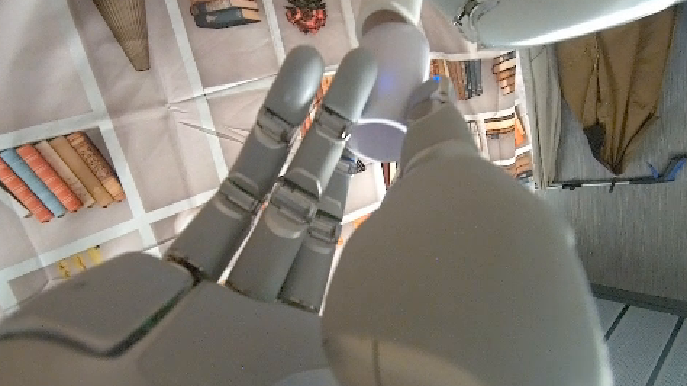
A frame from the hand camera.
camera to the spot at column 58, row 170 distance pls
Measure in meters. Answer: 0.442 meters
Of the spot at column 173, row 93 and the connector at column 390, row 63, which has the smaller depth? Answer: the connector at column 390, row 63
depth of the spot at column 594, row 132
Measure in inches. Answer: 65.4 inches
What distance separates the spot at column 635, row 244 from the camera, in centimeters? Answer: 171.9 centimeters
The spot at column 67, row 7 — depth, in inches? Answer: 17.7 inches
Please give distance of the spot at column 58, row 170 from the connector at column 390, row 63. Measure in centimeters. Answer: 53.0 centimeters
